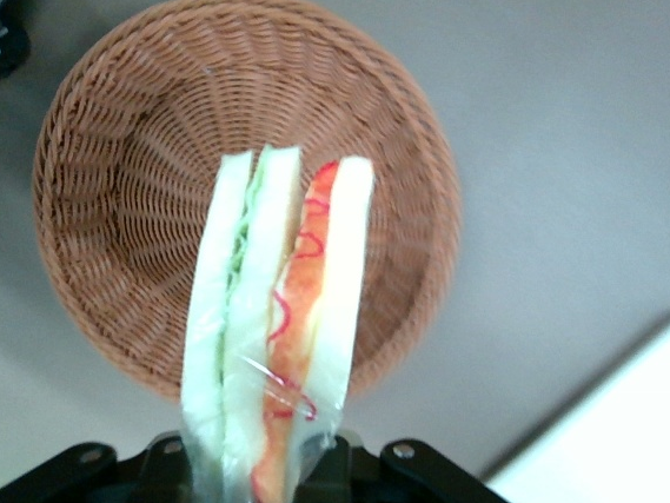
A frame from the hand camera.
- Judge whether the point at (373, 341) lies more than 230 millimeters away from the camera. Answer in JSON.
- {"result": true}
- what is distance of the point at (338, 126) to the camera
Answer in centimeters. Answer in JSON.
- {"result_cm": 32.8}
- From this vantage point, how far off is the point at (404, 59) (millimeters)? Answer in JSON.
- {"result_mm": 329}
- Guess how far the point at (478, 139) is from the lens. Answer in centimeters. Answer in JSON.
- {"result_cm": 34.1}
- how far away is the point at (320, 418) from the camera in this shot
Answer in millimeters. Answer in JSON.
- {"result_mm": 113}
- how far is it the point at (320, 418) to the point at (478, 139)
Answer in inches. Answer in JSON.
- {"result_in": 11.1}
